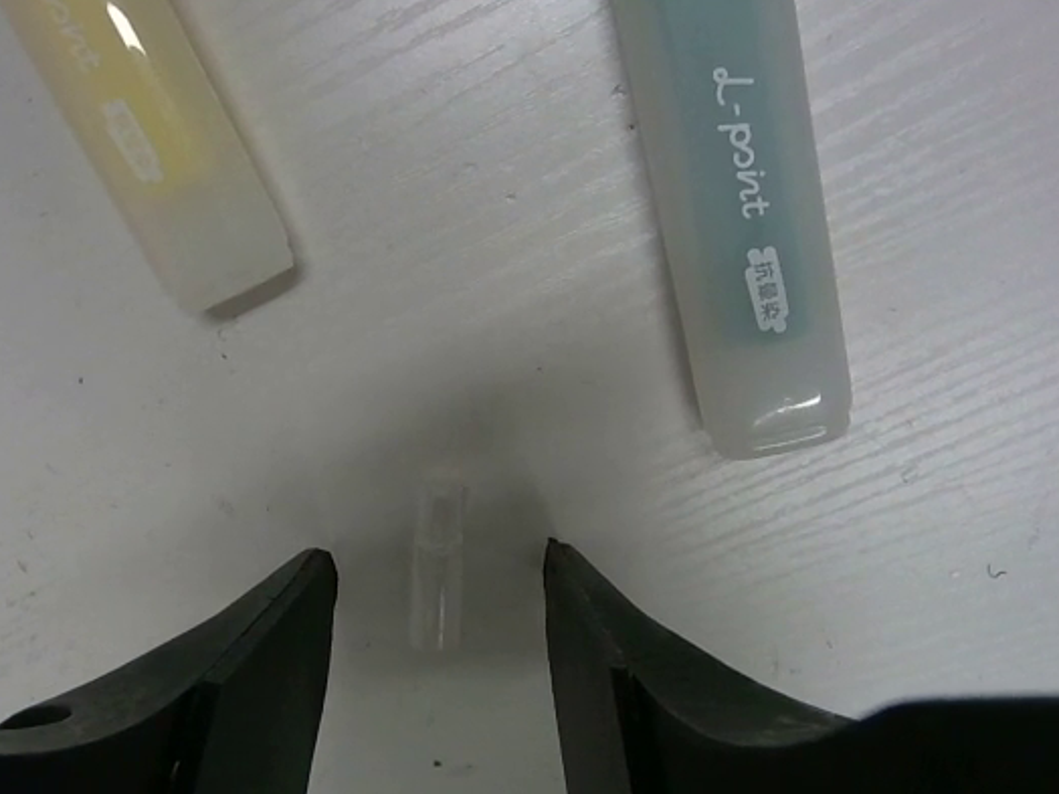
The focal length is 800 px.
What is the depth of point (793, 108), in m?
0.11
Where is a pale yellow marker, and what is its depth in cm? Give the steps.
Location: (102, 31)
Opposite edges: (86, 149), (207, 79)
Size in the image = sqrt((207 - 86)^2 + (149 - 79)^2) = 140 px
Actual size: about 2.2 cm
Depth = focal length * actual size / size in the image = 800 * 2.2 / 140 = 12.6 cm
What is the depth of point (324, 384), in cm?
14.7
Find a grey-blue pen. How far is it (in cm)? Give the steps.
Location: (712, 51)
Opposite edges: (658, 218), (821, 185)
Size in the image = sqrt((821 - 658)^2 + (218 - 185)^2) = 166 px
Actual size: about 2.4 cm
Depth = focal length * actual size / size in the image = 800 * 2.4 / 166 = 11.6 cm
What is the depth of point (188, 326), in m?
0.15
